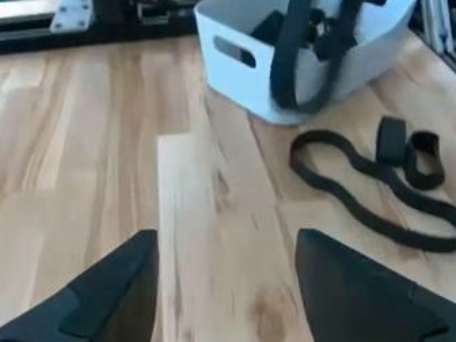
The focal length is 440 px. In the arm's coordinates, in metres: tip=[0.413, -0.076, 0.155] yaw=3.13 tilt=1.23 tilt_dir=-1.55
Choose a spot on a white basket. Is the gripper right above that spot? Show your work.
White basket: pixel (234, 12)
Spot straight below the gripper: below the picture
Offset right in the picture ≈ 0.025 m
Offset up in the picture ≈ 0.374 m
Picture right, in the arm's axes = (cos(yaw), sin(yaw)) = (cos(3.13), sin(3.13)) = (-1.000, 0.012)
Picture up, in the arm's axes = (-sin(yaw), cos(yaw)) = (-0.012, -1.000)
Move = offset right × picture right + offset up × picture up = 0.025 × (-1.000, 0.012) + 0.374 × (-0.012, -1.000) = (-0.029, -0.374) m
New position = tip + move = (0.413, -0.076) + (-0.029, -0.374) = (0.384, -0.450) m
Distance to move = √((-0.029)² + (-0.374)²) = 0.375 m
Lined up (within 0.02 m)? 0.375 ≥ 0.02, so no
